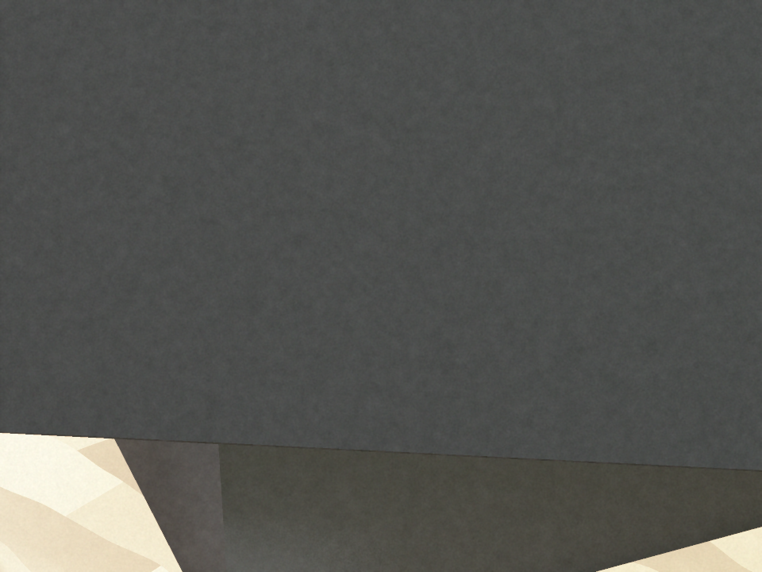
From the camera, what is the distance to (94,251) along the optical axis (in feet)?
0.931

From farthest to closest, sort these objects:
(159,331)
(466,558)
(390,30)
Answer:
(466,558)
(159,331)
(390,30)

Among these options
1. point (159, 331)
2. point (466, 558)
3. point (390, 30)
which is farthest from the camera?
point (466, 558)

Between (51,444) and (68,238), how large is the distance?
0.742ft

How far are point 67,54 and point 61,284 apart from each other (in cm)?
3.7

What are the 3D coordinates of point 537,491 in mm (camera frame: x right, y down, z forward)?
(35, 46, 433)

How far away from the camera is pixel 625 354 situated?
28.3cm

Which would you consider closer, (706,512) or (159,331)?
(159,331)

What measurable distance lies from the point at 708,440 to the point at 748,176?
4.4 centimetres

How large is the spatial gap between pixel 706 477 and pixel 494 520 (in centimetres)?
5.5

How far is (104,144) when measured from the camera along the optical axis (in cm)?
27.5

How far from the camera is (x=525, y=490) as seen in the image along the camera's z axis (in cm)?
43.1

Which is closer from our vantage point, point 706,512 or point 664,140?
point 664,140

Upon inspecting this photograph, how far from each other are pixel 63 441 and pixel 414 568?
0.118m

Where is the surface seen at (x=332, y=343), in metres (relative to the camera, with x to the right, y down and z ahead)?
(-0.007, 0.009, 0.287)

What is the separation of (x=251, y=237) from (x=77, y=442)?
23.5 centimetres

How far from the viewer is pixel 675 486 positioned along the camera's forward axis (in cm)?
44.9

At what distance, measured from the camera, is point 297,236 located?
27.9 cm

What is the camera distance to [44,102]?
0.895 ft

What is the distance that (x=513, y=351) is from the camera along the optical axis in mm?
285

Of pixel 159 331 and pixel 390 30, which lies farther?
pixel 159 331

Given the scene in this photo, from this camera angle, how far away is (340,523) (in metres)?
0.415

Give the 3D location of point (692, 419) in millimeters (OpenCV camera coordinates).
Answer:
(47, 20, 287)
